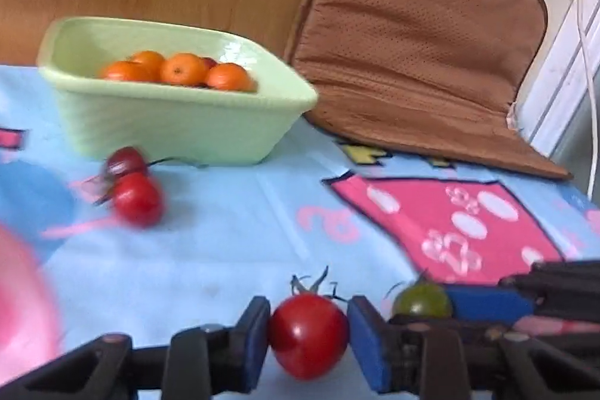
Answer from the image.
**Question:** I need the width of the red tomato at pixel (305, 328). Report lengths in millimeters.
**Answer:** about 28 mm

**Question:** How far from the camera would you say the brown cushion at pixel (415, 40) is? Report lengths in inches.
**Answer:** about 19.7 in

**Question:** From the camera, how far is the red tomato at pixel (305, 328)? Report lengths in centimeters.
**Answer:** about 14.5 cm

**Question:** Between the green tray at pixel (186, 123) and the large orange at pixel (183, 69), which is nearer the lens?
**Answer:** the green tray

